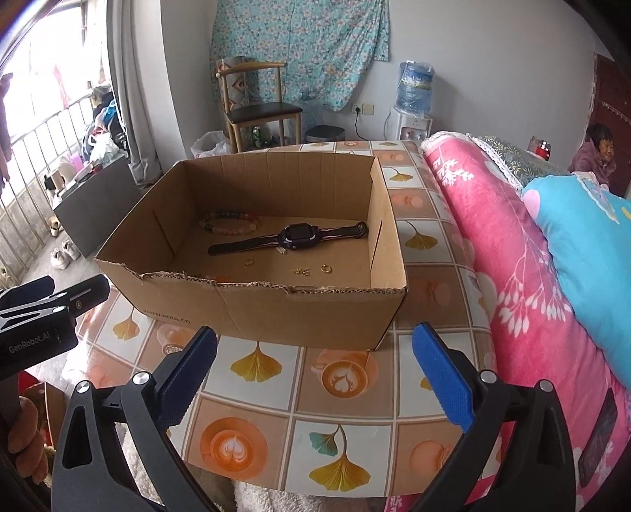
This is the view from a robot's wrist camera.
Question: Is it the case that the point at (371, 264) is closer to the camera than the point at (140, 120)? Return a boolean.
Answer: True

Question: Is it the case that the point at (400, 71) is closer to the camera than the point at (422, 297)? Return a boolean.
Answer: False

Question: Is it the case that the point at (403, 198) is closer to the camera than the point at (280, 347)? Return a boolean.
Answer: False

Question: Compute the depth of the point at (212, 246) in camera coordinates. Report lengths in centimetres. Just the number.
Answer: 34.1

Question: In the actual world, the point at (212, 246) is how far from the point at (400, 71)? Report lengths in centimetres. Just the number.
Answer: 177.8

